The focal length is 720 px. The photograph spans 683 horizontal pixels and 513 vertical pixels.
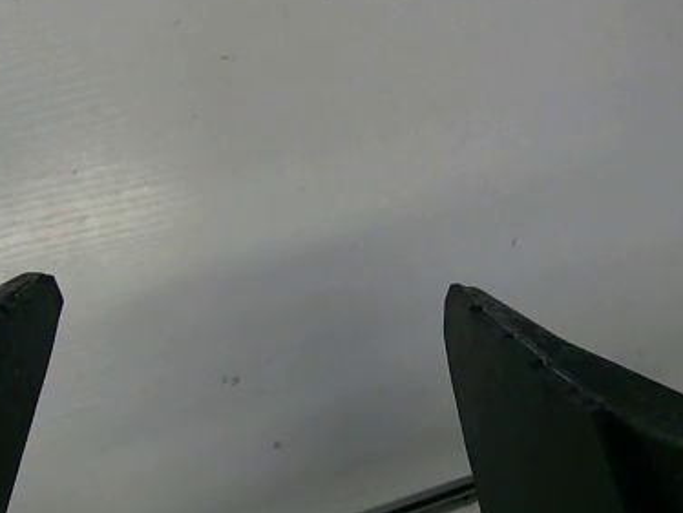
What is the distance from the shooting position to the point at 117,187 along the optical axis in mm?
340

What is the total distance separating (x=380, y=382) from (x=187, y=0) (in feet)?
0.707

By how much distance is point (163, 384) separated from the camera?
1.134 ft

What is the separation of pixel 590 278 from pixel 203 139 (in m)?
0.218

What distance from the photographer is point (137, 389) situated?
13.50 inches

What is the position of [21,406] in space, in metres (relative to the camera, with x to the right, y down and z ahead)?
(-0.059, 0.028, 0.129)

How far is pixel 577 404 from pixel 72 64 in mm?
313

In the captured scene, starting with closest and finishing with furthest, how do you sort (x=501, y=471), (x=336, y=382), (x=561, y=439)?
(x=561, y=439), (x=501, y=471), (x=336, y=382)

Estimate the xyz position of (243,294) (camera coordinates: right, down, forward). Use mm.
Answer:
(-49, 19, 355)

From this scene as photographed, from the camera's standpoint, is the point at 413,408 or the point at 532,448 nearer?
the point at 532,448

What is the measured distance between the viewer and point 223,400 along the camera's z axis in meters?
0.353

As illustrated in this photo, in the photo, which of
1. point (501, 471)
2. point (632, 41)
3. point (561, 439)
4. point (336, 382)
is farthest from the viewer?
point (632, 41)

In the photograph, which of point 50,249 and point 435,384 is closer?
point 50,249

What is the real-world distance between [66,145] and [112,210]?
3.9cm

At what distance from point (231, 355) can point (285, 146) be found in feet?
0.351

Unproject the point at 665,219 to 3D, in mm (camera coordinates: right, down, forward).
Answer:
(177, -21, 409)

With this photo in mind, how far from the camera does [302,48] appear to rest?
1.183 feet

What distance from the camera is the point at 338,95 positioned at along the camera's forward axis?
365 millimetres

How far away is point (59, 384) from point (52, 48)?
6.38 inches

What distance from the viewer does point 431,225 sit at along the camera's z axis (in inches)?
14.85

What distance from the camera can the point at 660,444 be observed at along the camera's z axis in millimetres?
70

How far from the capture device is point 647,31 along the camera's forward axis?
406mm

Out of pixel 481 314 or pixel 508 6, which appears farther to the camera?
pixel 508 6
